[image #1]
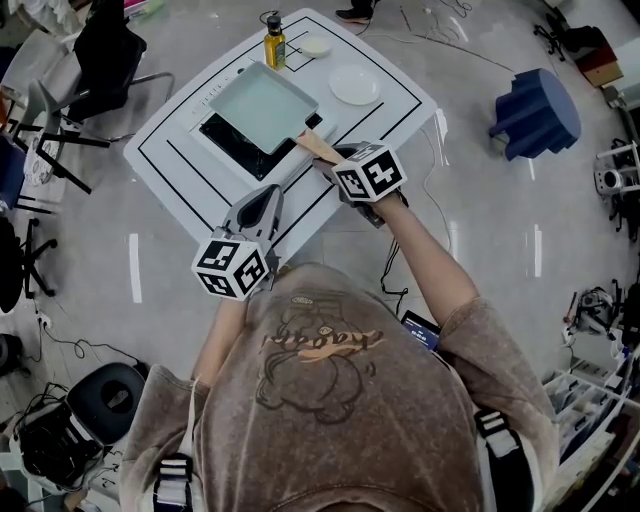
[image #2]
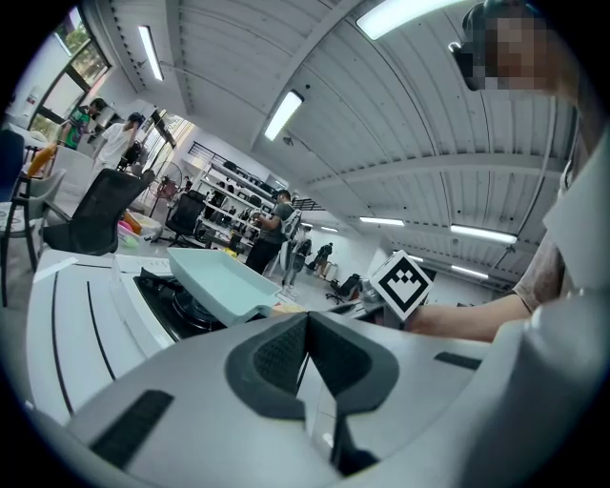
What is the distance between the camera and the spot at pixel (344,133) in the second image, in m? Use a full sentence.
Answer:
Looking through the camera, the spot at pixel (344,133) in the second image is about 1.89 m away.
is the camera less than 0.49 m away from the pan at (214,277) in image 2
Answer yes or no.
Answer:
Yes.
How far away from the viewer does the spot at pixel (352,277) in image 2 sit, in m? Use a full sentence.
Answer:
From where the picture was taken, the spot at pixel (352,277) in image 2 is about 4.44 m away.
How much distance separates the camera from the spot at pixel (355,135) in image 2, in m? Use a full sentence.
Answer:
The depth of the spot at pixel (355,135) in image 2 is 1.84 m.
